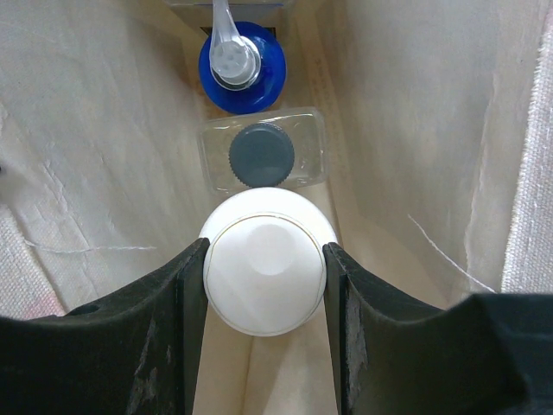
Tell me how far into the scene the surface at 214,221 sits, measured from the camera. about 15.0 cm
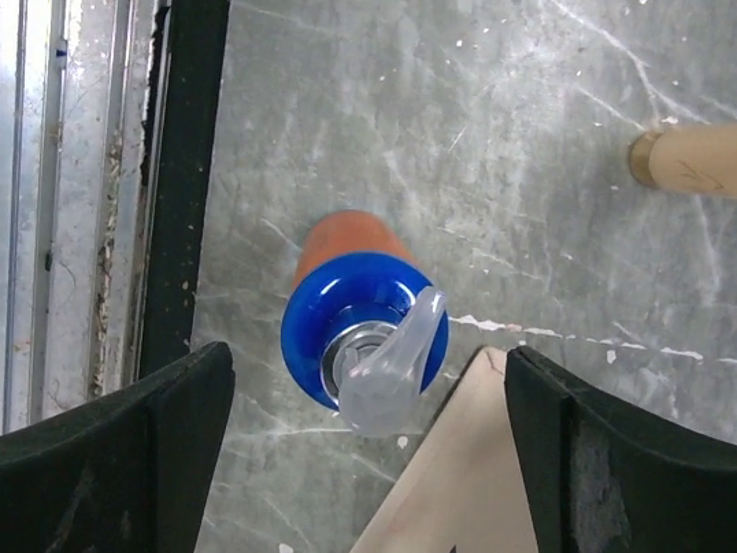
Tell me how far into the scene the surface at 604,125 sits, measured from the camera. about 29.8 cm
